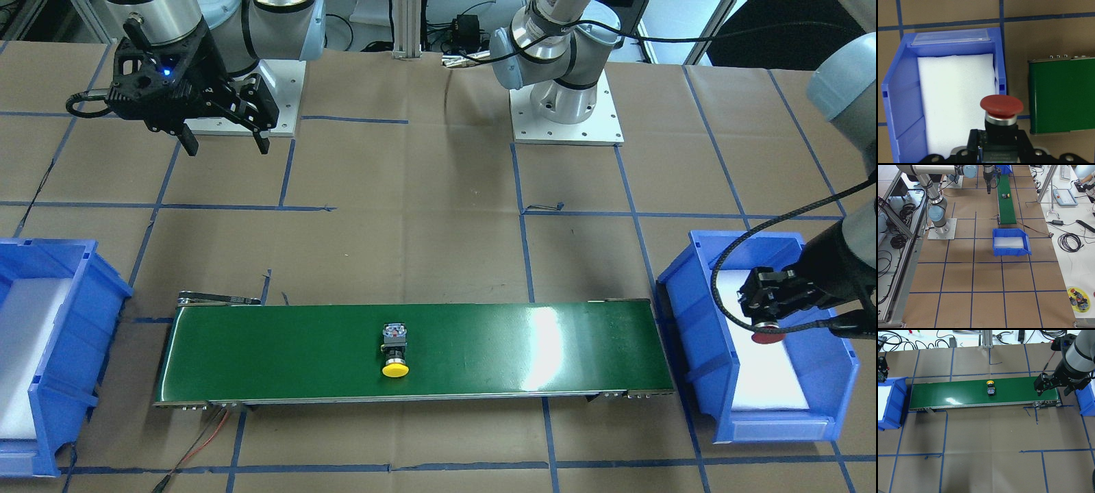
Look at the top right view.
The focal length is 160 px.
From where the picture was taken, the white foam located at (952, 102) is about 37 cm away.
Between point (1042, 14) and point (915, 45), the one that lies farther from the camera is point (1042, 14).
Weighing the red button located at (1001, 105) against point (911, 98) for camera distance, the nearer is the red button located at (1001, 105).
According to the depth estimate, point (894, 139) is 27 cm from the camera.
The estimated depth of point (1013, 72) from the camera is 39 cm.
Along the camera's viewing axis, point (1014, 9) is 36 cm out.
